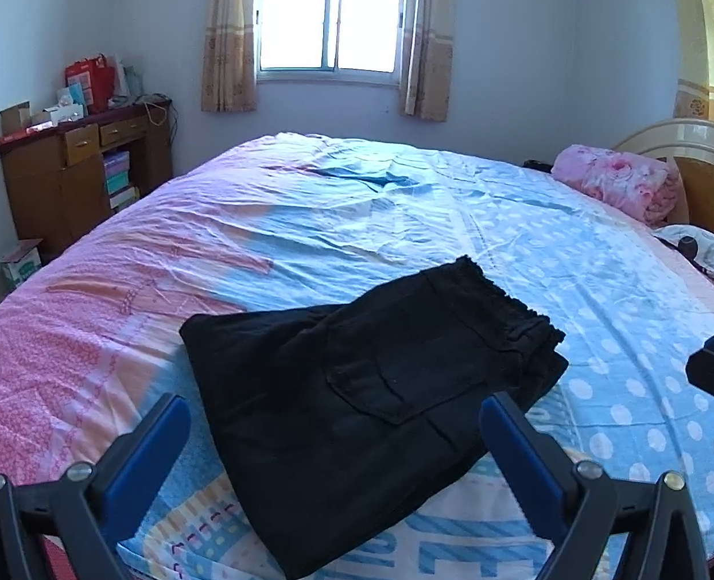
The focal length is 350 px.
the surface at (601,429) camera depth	0.259 meters
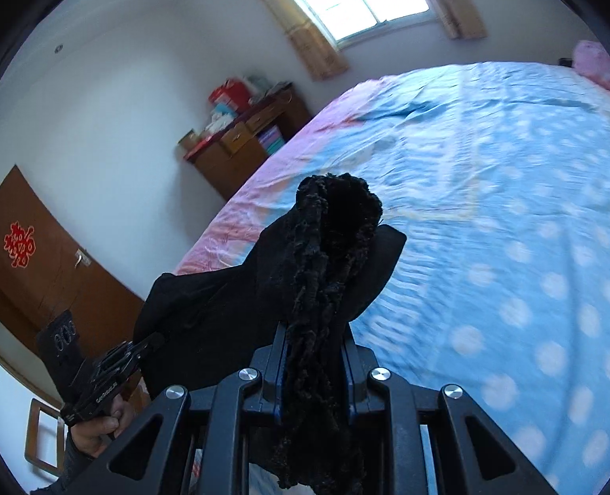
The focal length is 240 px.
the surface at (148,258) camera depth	1.748 meters
